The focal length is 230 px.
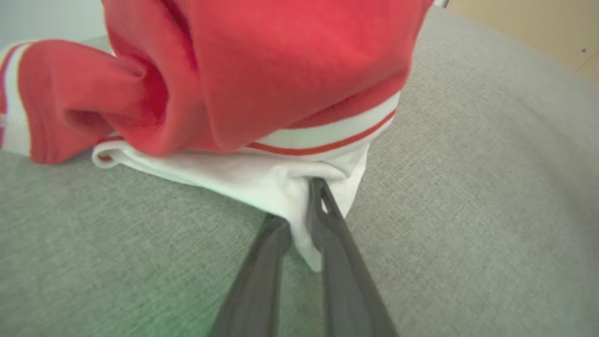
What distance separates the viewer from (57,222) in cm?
8.6

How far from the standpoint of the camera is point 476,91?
0.676 feet

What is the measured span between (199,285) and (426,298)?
96 mm

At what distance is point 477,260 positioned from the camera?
0.114 m

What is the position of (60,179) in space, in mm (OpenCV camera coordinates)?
(-105, 0, 96)

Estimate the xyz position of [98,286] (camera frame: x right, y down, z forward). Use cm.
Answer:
(-7.1, 3.8, 7.8)

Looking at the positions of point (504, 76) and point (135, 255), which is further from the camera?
point (504, 76)

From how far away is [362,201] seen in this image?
11.7 cm

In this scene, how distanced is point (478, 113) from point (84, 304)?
267 millimetres

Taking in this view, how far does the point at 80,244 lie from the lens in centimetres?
8.3

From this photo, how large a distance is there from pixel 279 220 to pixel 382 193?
0.208 ft

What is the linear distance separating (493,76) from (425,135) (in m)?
0.164

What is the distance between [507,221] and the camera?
132 millimetres

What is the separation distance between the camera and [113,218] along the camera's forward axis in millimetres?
91

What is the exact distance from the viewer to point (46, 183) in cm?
9.4

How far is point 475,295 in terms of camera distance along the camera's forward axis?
0.344ft

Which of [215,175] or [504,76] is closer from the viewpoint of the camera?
[215,175]

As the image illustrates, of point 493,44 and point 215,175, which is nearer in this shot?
point 215,175

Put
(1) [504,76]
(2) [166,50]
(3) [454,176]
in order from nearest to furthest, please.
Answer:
1. (2) [166,50]
2. (3) [454,176]
3. (1) [504,76]

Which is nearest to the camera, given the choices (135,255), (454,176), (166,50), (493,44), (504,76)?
(166,50)

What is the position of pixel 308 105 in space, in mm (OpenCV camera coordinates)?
(3, -21, 65)

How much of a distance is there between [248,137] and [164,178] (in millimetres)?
56

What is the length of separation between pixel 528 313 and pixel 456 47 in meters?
0.277
